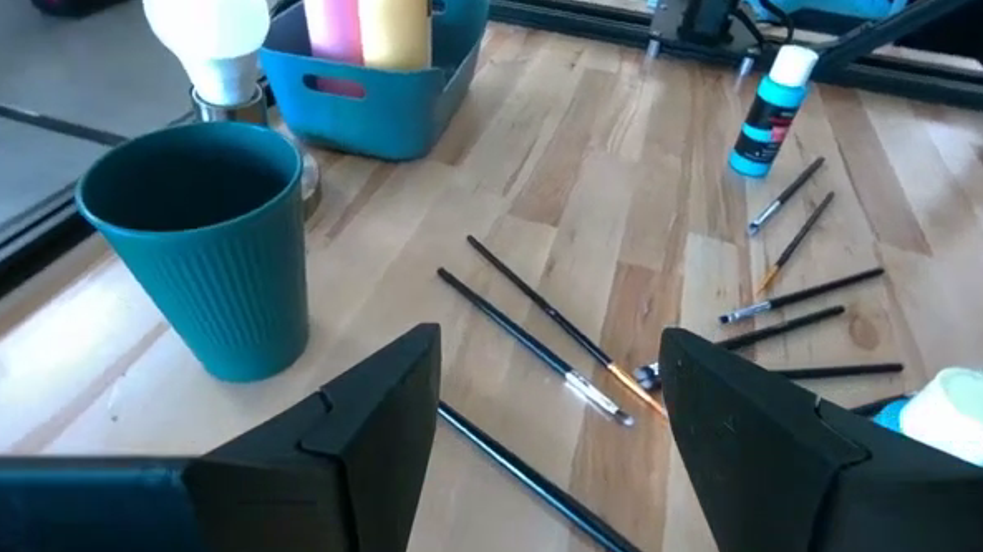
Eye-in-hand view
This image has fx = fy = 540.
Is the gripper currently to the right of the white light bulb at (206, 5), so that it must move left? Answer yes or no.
yes

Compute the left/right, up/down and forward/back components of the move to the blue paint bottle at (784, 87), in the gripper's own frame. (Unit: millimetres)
The hand-frame displacement from the fingertips to the blue paint bottle at (784, 87) is 197 mm to the right, 45 mm up and 322 mm forward.

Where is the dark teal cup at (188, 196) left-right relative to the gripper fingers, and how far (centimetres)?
The lateral move that lines the hand up with the dark teal cup at (188, 196) is 15.9 cm to the left.

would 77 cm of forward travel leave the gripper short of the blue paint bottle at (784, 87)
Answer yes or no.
no

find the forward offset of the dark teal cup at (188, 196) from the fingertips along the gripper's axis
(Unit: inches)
The dark teal cup at (188, 196) lies ahead of the gripper tips, along the gripper axis, by 5.8 in.

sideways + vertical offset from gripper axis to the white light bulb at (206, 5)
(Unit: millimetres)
The in-plane displacement from the gripper axis to the white light bulb at (206, 5) amounts to 161 mm to the left and 87 mm up.

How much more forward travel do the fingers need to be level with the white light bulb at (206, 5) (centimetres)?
Moving straight along its axis, the tool tip reaches the level of the white light bulb at (206, 5) after 19.7 cm.

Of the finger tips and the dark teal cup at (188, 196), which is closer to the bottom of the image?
The finger tips are nearer the bottom of the image than the dark teal cup at (188, 196).

